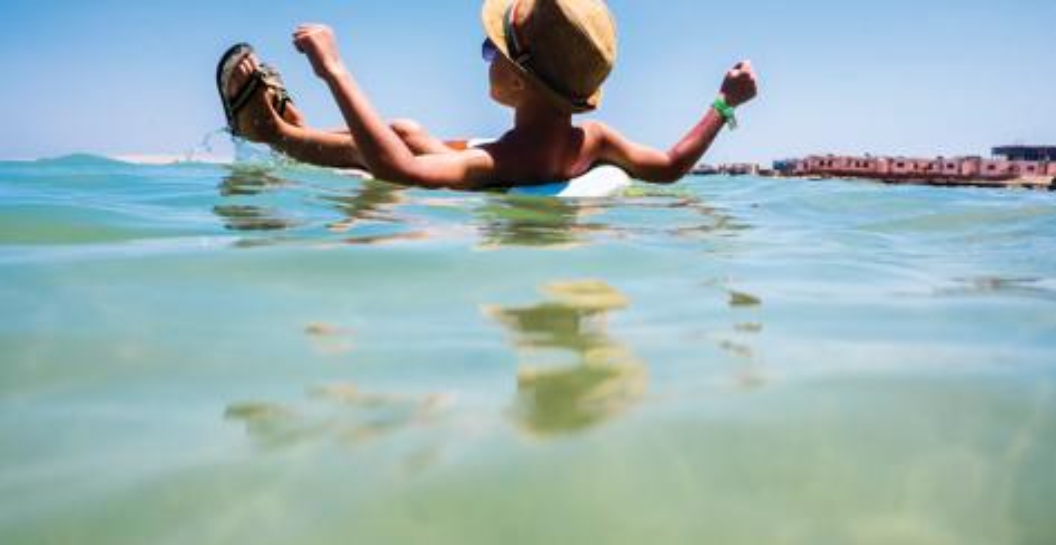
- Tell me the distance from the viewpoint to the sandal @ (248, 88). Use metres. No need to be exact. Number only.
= 2.1
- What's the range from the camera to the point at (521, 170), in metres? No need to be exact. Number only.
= 2.0
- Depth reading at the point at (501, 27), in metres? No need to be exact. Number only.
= 1.9
